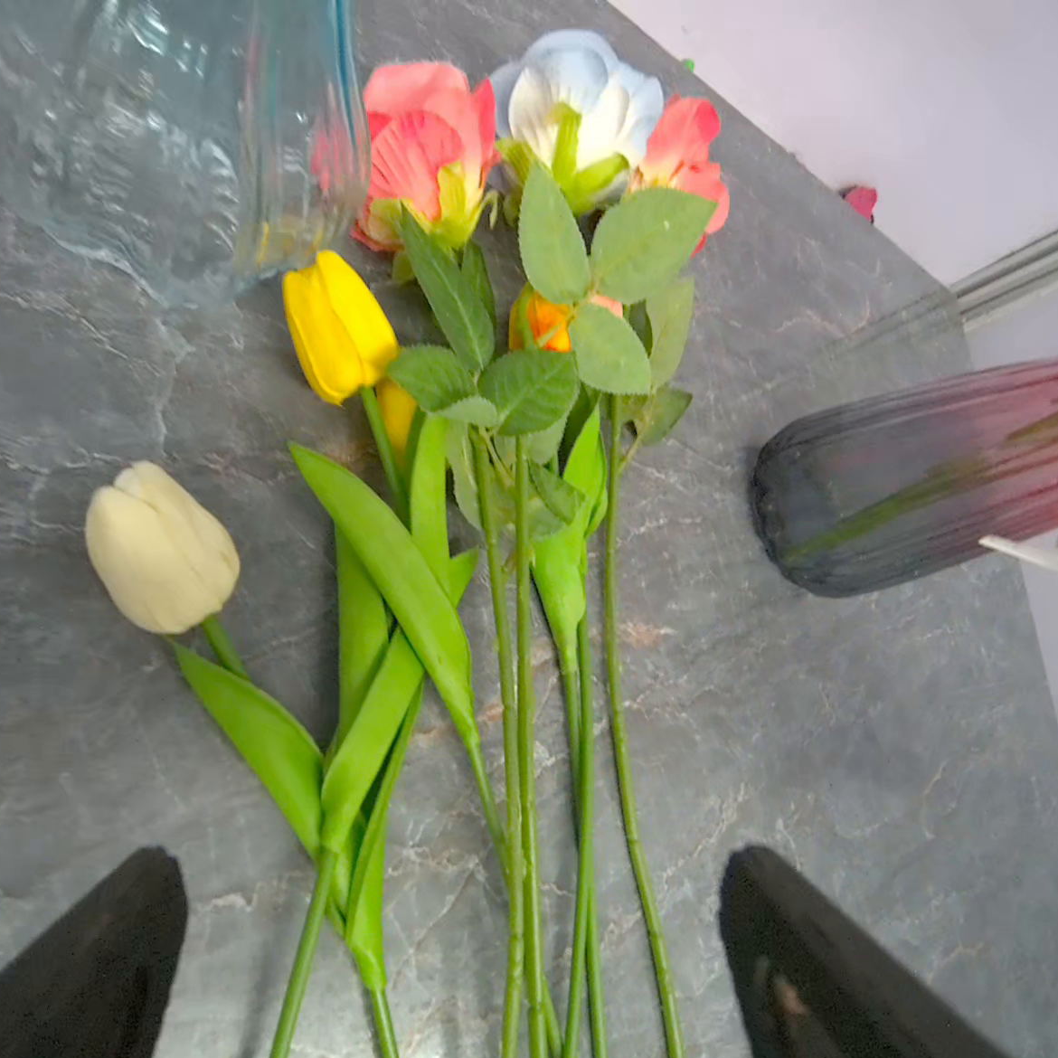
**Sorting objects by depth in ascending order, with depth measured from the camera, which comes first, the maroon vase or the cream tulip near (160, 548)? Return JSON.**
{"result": "the cream tulip"}

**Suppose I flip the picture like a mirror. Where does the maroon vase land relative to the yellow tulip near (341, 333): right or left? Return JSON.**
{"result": "left"}

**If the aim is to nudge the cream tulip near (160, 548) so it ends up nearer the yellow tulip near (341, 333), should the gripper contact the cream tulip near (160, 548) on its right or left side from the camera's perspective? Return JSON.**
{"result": "left"}

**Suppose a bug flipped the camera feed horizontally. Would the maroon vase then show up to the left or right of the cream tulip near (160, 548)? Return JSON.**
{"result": "left"}

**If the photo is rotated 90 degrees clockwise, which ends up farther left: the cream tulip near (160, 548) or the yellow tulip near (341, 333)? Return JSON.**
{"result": "the cream tulip"}

